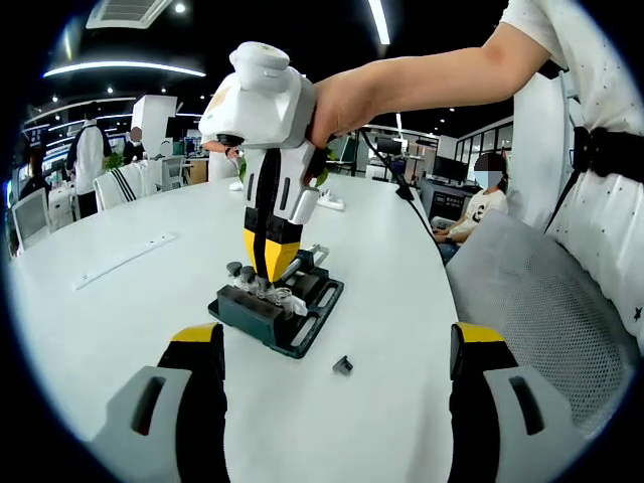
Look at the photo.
Guess how far the vise @ [293, 321] is from the lens. Measure in metres. -> Roughly 0.213 m from the viewpoint.
How far is the spot at [382, 338] from me, looking through this camera? Measure in metres. -> 0.225 m from the camera.
From the vise @ [293, 321], how far is the person @ [482, 196]? Measure in metres. -> That's roughly 1.374 m.
Could you estimate how far the person @ [482, 196] is from the camera? Measure in metres. -> The camera is 1.094 m from the person @ [482, 196].
In terms of distance from the camera, does the spot at [246, 275] exceed the spot at [437, 282]? Write 1 for yes and 0 for no. -> 0
What's the range from the camera to the spot at [395, 318]? Measure in metres. -> 0.260 m, roughly.
